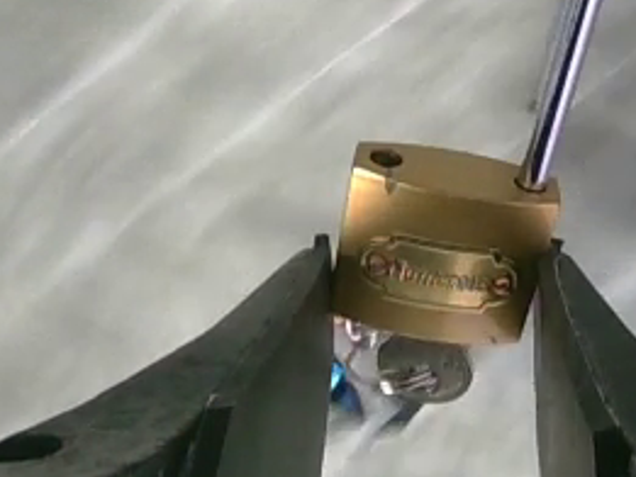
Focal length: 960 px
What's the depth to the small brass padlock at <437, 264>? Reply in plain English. The small brass padlock at <437, 264> lies at roughly 137 millimeters from the camera.
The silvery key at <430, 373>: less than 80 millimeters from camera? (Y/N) N
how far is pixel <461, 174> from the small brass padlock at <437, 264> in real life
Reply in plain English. The 3D distance between the small brass padlock at <437, 264> and pixel <461, 174> comes to 13 millimeters.
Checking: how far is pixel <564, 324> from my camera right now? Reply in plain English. Measured from the camera, pixel <564, 324> is 109 millimeters away.
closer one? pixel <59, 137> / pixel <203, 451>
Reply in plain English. The nearer to the camera, of pixel <59, 137> and pixel <203, 451>, is pixel <203, 451>.
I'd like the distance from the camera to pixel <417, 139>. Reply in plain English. The distance from the camera to pixel <417, 139> is 192 millimeters.
